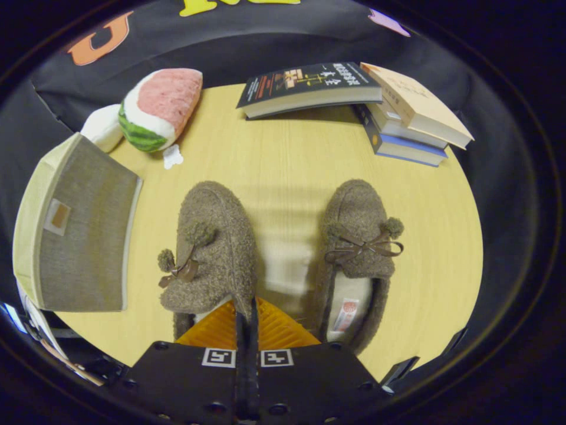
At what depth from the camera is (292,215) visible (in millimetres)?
253

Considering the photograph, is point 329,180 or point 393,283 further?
point 329,180

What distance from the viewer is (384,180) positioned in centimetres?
28.2

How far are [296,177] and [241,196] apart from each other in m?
0.087

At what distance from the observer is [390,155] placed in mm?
298

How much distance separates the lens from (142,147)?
23.6 centimetres

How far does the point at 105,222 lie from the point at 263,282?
245mm

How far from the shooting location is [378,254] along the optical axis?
15.5 centimetres

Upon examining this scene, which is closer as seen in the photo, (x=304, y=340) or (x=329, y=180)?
(x=304, y=340)

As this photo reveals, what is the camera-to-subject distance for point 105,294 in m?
0.153

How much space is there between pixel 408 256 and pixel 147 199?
42.5cm

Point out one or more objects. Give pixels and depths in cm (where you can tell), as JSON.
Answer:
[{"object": "wooden table", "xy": [285, 159], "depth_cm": 29.4}, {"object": "storage box", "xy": [76, 230]}, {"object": "plush watermelon slice", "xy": [158, 109], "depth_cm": 22.2}]

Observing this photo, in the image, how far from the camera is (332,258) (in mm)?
166

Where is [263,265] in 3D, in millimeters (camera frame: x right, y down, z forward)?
(-22, 75, 224)

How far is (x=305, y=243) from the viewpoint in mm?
237

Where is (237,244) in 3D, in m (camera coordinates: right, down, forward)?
(-0.032, 0.027, 0.132)

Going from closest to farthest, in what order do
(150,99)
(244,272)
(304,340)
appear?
1. (304,340)
2. (244,272)
3. (150,99)

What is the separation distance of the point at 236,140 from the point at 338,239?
0.262 m
